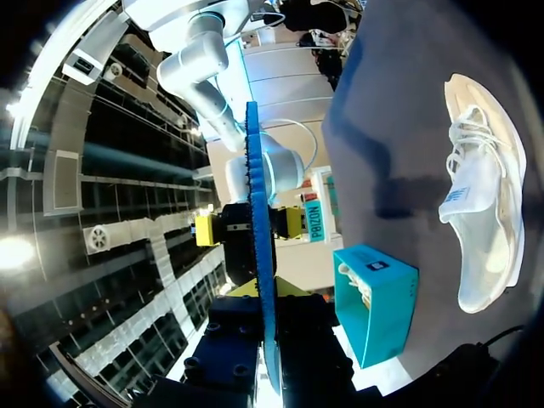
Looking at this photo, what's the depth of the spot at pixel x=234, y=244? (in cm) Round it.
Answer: 22 centimetres
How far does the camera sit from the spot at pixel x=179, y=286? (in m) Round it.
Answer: 4.82 metres
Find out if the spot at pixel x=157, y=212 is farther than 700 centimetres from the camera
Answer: nope
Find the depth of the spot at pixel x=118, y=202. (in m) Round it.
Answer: 3.37 metres
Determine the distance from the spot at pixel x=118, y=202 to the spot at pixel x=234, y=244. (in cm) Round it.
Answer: 496 centimetres
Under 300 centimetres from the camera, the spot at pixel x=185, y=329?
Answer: nope
